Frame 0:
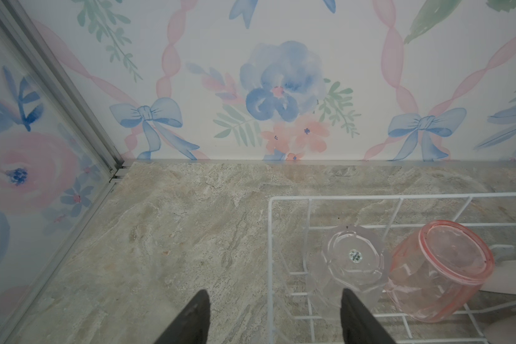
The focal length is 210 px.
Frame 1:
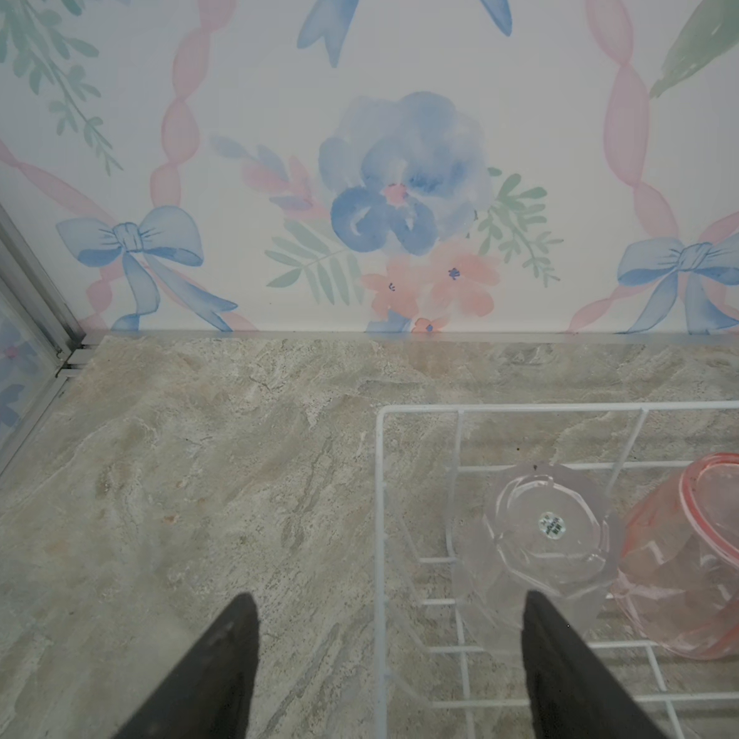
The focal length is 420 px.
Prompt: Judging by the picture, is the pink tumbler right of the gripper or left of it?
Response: right

